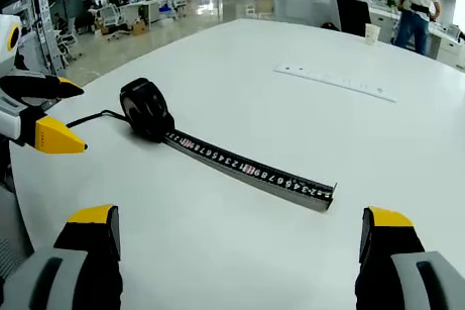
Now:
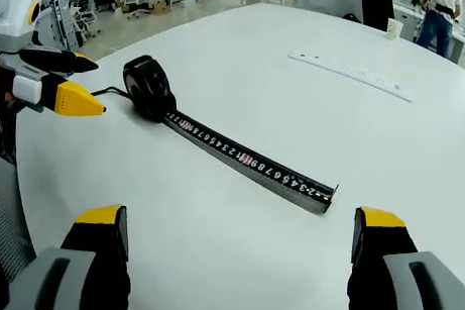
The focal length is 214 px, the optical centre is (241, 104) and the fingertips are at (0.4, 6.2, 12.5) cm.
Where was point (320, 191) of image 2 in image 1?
[321, 191]
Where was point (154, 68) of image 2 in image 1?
[153, 90]
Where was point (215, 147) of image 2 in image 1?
[218, 161]
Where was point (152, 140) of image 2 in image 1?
[153, 159]
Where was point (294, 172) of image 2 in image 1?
[295, 176]
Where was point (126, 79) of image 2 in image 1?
[124, 102]
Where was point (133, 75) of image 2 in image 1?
[131, 97]
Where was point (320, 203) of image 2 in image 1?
[322, 201]
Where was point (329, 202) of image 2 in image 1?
[330, 199]
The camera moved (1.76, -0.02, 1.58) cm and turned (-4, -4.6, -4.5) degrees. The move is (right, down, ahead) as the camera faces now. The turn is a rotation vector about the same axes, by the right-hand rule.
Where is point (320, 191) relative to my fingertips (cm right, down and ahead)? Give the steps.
Same point in image 1: (321, 191)
Lens distortion: large, but it has little effect on this depth
Corrected for the turn = (321, 191) rotated by (4, 4.6, 4.5) degrees = (332, 183)
Parallax in x = 332 - 320 = 12 px
Pixels from centre = 332 - 241 = 91 px
Depth = (focal length · move right - pixels from centre · move ahead) / parallax = (214 · 1.76 - 91 · 1.58) / 12 = (376.64 - 143.78) / 12 = 232.86 / 12 = 19.4 cm
Right of the camera ≈ 8.0 cm
Down from the camera ≈ 8.9 cm
From the fingertips = (right, down, depth) - fingertips = (8.0, 8.9, 19.4) - (0.4, 6.2, 12.5) = (7.6, 2.7, 6.9) cm
Is that point where the fingertips would close? no
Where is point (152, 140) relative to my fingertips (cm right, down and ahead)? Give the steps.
Same point in image 1: (153, 159)
Lens distortion: small
Corrected for the turn = (153, 159) rotated by (4, 4.6, 4.5) degrees = (170, 136)
Parallax in x = 170 - 152 = 18 px
Pixels from centre = 170 - 241 = -71 px
Depth = (focal length · move right - pixels from centre · move ahead) / parallax = (214 · 1.76 - (-71) · 1.58) / 18 = (376.64 - (-112.18)) / 18 = 488.82 / 18 = 27.2 cm
Right of the camera ≈ -12.1 cm
Down from the camera ≈ 5.0 cm
From the fingertips = (right, down, depth) - fingertips = (-12.1, 5.0, 27.2) - (0.4, 6.2, 12.5) = (-12.5, -1.2, 14.7) cm
Is that point where the fingertips would close? no
